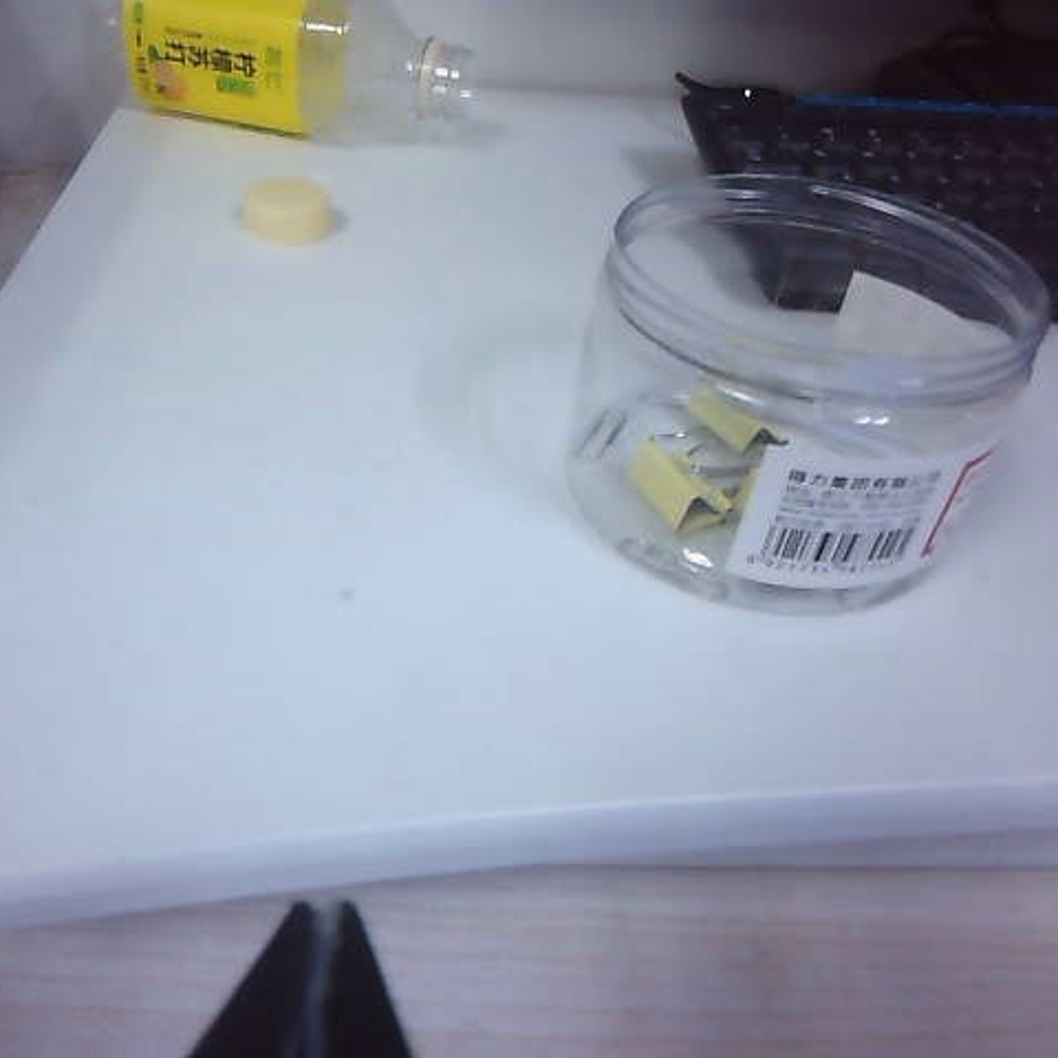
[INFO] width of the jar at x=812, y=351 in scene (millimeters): 92
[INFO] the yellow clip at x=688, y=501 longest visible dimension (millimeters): 23
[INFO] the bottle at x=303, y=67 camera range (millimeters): 436
